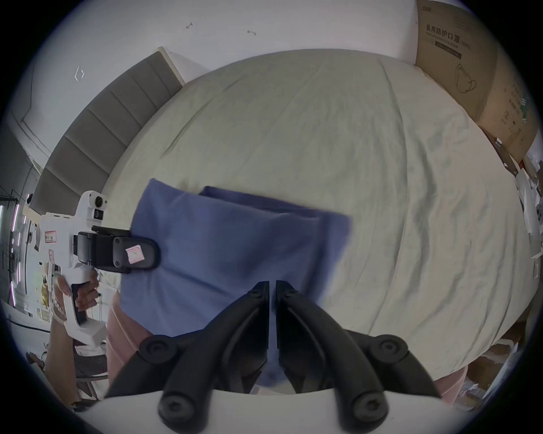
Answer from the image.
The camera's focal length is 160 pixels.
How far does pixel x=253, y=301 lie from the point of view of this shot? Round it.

about 0.08 m

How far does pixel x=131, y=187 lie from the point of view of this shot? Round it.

about 0.32 m

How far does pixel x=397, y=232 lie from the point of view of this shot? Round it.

about 0.14 m

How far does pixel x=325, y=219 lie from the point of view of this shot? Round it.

about 0.16 m

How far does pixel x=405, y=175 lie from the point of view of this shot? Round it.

about 0.16 m

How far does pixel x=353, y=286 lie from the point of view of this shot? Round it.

about 0.13 m

